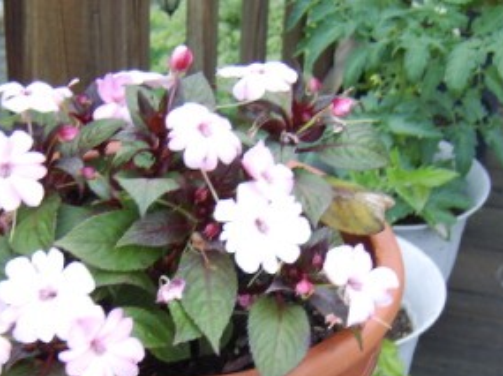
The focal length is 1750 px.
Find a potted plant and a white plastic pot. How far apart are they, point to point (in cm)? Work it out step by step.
Potted plant: at (159, 306), depth ≈ 118.4 cm
White plastic pot: at (419, 297), depth ≈ 184.3 cm
Offset in the image plane ≈ 24.2 cm
Depth offset = 184.3 − 118.4 = 65.9 cm
Total distance = √(offset in the image plane² + depth offset²) = √(24.2² + 65.9²) = 70.2 cm
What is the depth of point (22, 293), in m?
1.08
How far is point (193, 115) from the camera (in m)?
1.13
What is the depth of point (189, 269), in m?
1.13
